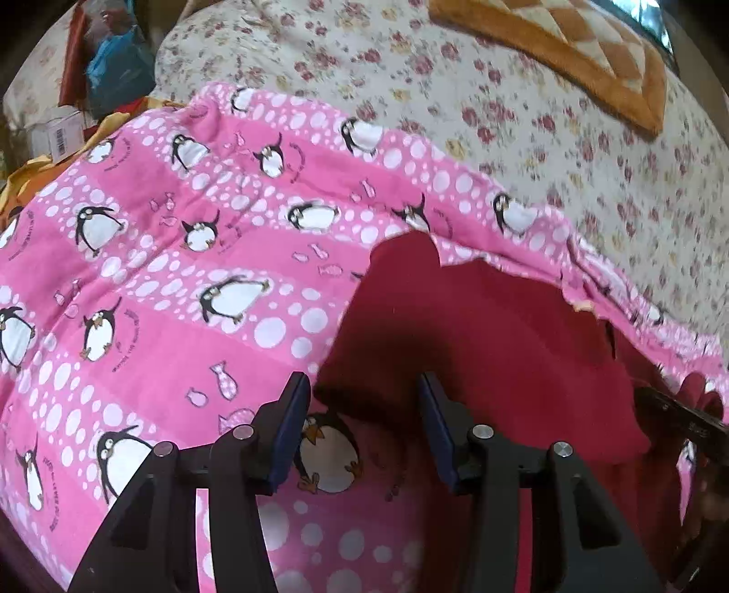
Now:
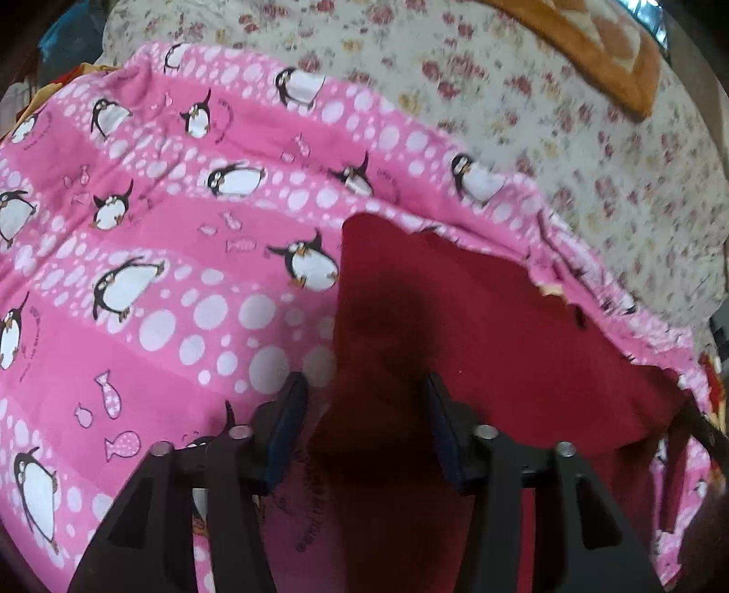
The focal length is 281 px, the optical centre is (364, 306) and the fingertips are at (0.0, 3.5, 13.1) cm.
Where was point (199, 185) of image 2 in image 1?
[281, 219]
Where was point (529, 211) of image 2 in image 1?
[560, 238]
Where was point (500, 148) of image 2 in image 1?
[532, 184]
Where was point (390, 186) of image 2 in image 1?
[444, 223]
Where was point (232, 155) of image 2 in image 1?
[307, 194]
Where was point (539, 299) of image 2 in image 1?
[572, 315]
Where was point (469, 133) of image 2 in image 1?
[506, 172]
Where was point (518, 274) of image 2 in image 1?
[552, 294]
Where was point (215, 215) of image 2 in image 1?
[304, 245]
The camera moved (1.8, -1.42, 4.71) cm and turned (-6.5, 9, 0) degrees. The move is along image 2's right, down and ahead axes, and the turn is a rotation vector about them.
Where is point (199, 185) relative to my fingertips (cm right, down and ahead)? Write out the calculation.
Same point in image 1: (281, 219)
Lens distortion: too large to triangulate
Estimated depth: about 20.8 cm
Right of the camera: about -15.1 cm
Down from the camera: about -11.0 cm
Offset = (right, down, depth) - fingertips = (-15.1, -11.0, 20.8) - (0.0, 3.5, 13.1) = (-15.1, -14.5, 7.7) cm
Between the fingers? no
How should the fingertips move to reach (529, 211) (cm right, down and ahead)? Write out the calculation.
Same point in image 1: (560, 238)
Lens distortion: too large to triangulate
Estimated depth: about 23.2 cm
Right of the camera: about 16.3 cm
Down from the camera: about -9.4 cm
Offset = (right, down, depth) - fingertips = (16.3, -9.4, 23.2) - (0.0, 3.5, 13.1) = (16.3, -12.9, 10.1) cm
Between the fingers? no
